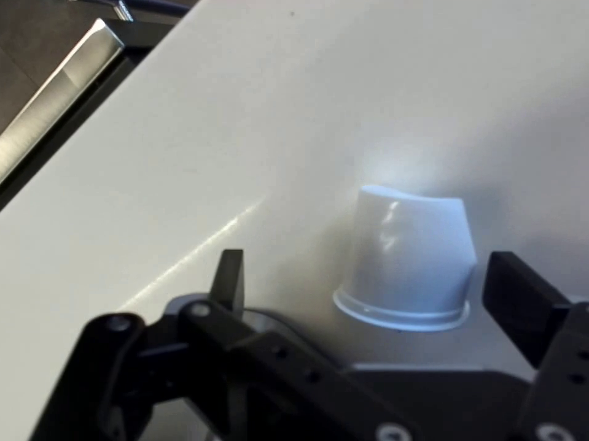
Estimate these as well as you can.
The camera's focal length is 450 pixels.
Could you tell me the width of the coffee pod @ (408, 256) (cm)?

4.5 cm

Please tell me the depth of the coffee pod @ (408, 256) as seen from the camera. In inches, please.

6.4 in

